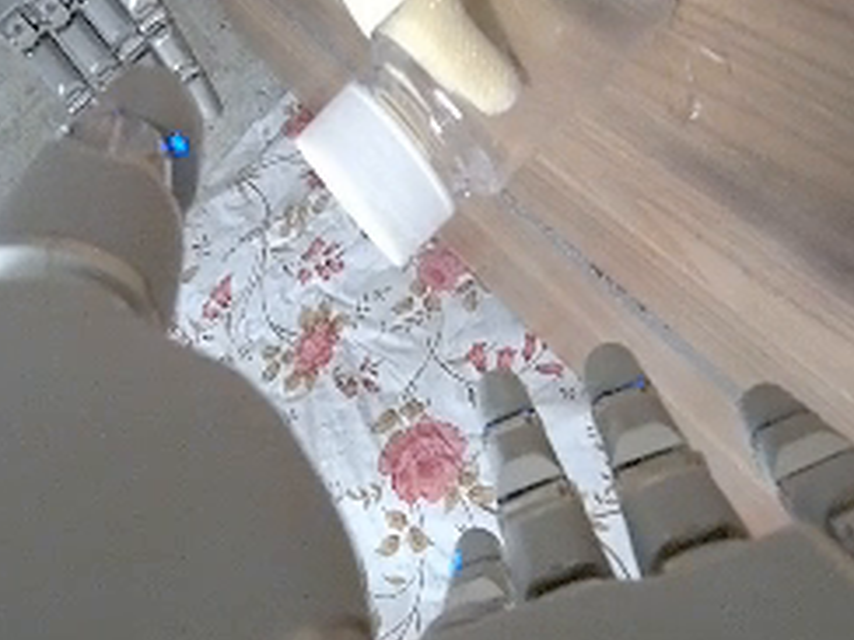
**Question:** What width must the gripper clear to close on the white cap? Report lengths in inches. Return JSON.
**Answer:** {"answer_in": 0.8}

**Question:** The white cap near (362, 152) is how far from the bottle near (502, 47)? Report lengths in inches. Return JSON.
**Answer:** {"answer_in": 1.4}

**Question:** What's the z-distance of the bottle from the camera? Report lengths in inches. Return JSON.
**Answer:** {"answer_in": 6.5}

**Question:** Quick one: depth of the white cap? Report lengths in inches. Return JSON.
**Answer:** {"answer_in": 6.7}

